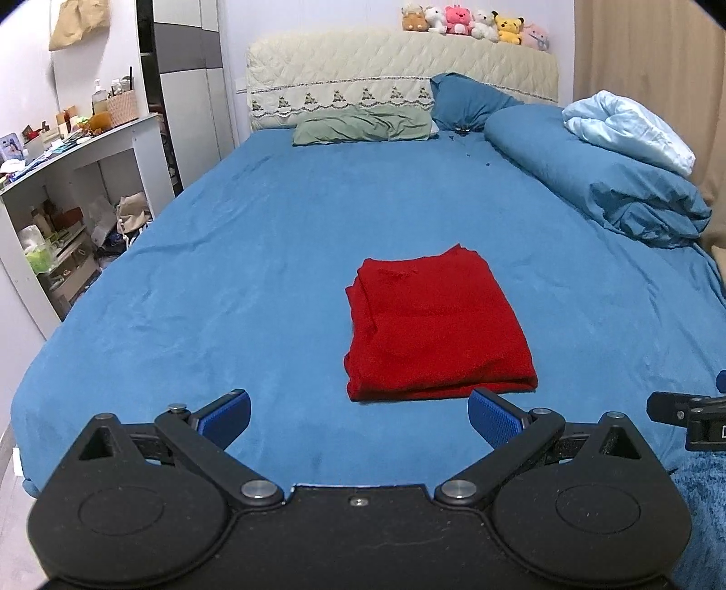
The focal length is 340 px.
Identify whichever of the surface at (149, 291) and the surface at (431, 443) lies farther from the camera. Format: JSON -> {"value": "surface at (149, 291)"}
So how far away from us is the surface at (247, 376) in this picture? (Unit: mm) Format: JSON -> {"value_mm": 383}
What is the distance between the camera and the surface at (153, 276)? (Unit: mm) Format: JSON -> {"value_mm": 560}
Can you tell me which is farther away, the surface at (309, 445) or the surface at (174, 210)? Format: JSON -> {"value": "surface at (174, 210)"}
camera to the surface at (330, 170) distance pls
(Unit: mm) Format: JSON -> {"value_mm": 988}
